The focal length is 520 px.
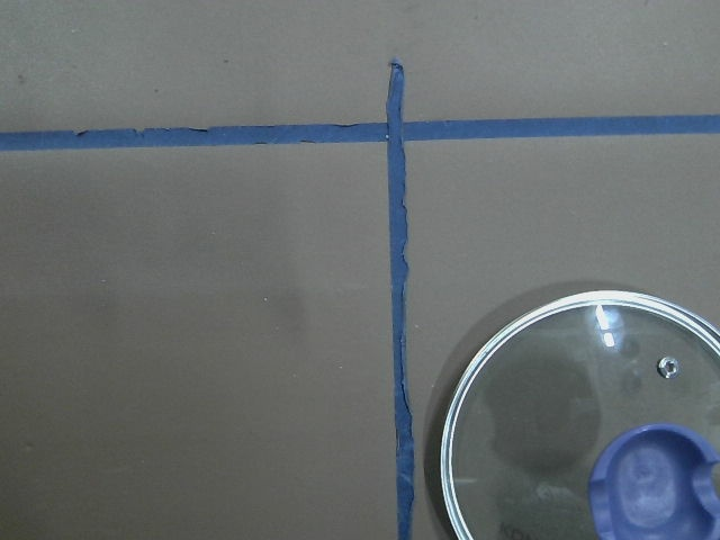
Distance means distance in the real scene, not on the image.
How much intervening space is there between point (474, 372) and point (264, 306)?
11.4cm

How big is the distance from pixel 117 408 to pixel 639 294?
278 mm

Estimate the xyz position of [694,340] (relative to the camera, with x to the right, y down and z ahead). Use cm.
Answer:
(17.5, 3.5, 27.3)

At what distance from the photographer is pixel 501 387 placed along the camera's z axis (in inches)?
10.78

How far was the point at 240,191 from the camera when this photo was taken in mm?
274

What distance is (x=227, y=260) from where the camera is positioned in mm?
274

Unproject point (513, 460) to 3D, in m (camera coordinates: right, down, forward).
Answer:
(0.080, 0.098, 0.274)

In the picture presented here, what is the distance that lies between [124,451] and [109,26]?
223mm

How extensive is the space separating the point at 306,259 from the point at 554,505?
183 millimetres

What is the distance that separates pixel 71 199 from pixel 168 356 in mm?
96

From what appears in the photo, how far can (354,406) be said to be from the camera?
27.5 centimetres

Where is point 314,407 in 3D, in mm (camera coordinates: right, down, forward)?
(-24, 71, 275)

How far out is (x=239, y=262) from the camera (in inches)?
10.80

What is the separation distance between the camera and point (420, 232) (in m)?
0.276

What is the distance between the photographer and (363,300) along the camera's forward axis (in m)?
0.275

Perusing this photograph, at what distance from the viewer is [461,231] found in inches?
10.86

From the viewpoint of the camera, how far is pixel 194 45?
0.274m

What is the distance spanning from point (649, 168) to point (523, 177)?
0.221 feet
